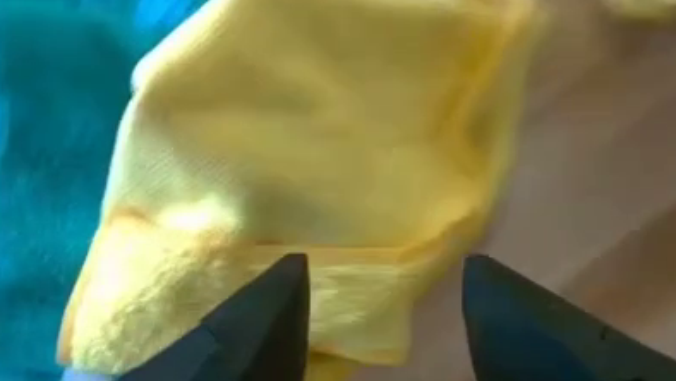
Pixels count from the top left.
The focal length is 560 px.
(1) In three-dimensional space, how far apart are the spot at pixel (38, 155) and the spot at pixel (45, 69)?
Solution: 3.1 cm
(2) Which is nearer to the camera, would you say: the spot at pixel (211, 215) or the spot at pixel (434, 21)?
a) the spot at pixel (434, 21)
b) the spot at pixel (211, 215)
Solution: b
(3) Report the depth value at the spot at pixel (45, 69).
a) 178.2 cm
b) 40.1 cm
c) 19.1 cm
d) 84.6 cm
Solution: c
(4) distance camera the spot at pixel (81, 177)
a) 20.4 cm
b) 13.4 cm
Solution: a
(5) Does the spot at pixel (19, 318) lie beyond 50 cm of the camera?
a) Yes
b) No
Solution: b
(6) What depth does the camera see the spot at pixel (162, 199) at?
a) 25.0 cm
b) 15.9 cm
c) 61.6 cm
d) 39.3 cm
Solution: b
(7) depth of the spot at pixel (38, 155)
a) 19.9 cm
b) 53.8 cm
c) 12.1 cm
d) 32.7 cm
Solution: a
